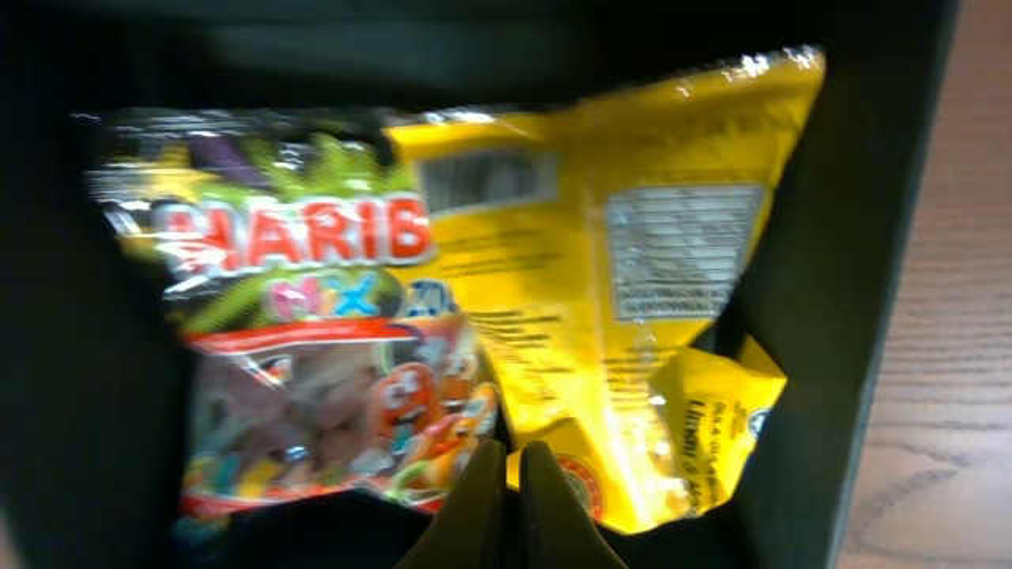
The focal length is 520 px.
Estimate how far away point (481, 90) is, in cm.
15.9
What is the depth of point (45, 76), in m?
0.126
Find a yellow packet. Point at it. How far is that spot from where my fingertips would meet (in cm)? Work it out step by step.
Where the fingertips would meet: pixel (505, 466), depth ≈ 9.5 cm
Yellow packet: pixel (598, 199), depth ≈ 12.5 cm
Forward = object depth - fingertip depth = 12.5 - 9.5 = 3.0 cm
Right of the fingertips ≈ 2.2 cm
Down from the fingertips ≈ -5.5 cm
Distance = √(forward² + right² + down²) = √(3.0² + 2.2² + (-5.5)²) = 6.6 cm
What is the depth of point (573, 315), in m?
0.128
